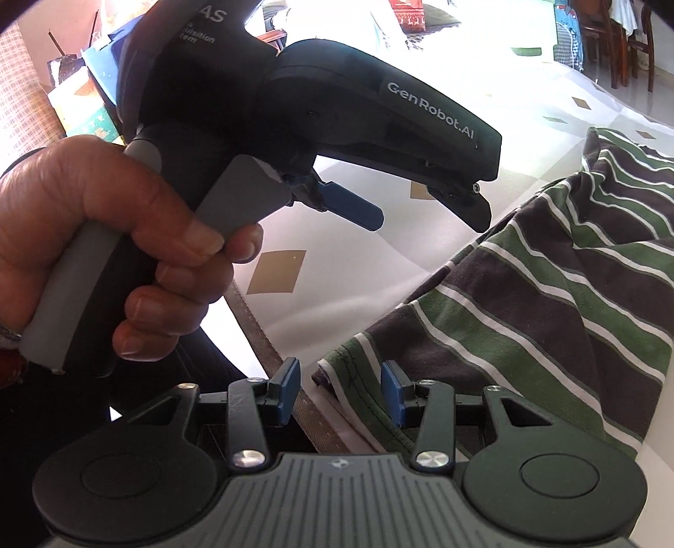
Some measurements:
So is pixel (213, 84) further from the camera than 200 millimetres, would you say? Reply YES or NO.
NO
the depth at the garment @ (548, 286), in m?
In camera coordinates, the garment @ (548, 286) has a depth of 0.182 metres.
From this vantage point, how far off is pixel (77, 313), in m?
The distance between the lens and pixel (77, 313) is 0.079 metres.
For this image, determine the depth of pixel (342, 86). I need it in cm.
Along the camera's viewing axis, pixel (342, 86) is 7.6 centimetres out.
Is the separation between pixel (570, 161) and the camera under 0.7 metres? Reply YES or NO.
YES
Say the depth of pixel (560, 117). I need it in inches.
Pixel (560, 117) appears at a camera distance of 16.2 inches.
